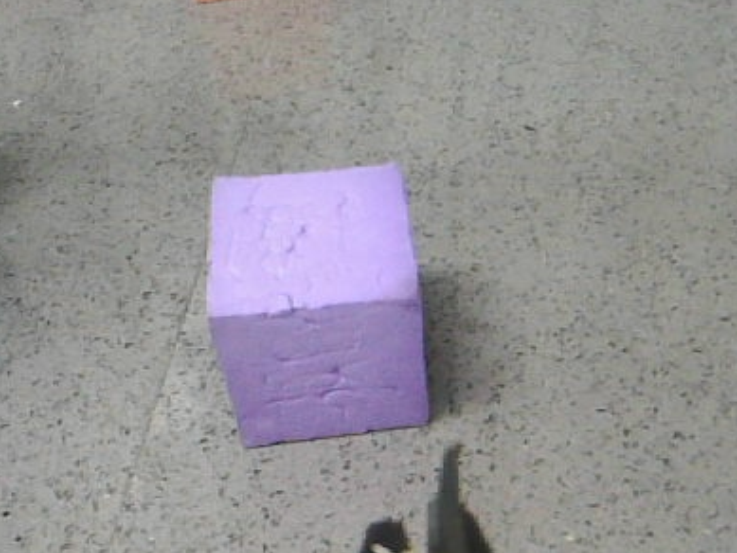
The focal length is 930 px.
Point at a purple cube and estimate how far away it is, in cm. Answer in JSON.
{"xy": [313, 298], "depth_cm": 25.2}
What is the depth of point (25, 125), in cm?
41.7
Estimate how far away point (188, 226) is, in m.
0.365
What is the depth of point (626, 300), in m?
0.326
